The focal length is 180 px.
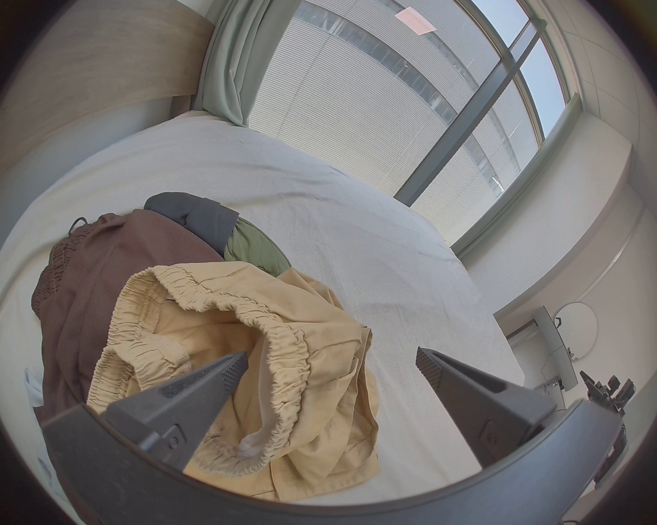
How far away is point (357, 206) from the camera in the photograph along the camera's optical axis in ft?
2.349

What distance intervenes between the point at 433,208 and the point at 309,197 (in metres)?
1.393

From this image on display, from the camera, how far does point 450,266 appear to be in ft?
2.986

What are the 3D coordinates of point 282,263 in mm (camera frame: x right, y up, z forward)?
(-71, -2, 276)

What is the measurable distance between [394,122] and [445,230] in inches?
47.14

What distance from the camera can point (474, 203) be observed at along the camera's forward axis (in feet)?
4.769

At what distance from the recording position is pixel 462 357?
40.2cm

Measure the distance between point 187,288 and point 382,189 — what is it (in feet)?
5.012

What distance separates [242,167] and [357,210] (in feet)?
1.415

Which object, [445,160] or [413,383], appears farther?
[445,160]

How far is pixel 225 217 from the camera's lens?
257mm

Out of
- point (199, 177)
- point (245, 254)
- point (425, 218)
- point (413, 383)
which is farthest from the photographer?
point (425, 218)

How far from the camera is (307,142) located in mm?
1014

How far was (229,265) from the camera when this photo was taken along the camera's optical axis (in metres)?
0.185

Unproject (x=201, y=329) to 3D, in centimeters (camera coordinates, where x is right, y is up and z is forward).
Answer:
(-10.7, -5.7, 12.8)

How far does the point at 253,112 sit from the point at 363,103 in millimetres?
658

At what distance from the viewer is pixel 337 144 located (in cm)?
106.2

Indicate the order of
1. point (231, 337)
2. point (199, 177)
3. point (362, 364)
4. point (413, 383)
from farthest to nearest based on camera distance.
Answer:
point (199, 177) → point (413, 383) → point (362, 364) → point (231, 337)

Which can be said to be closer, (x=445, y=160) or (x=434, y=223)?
(x=445, y=160)

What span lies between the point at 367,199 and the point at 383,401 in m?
0.828

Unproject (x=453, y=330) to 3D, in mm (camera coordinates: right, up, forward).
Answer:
(384, -209, 469)

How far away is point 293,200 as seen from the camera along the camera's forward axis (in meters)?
0.473
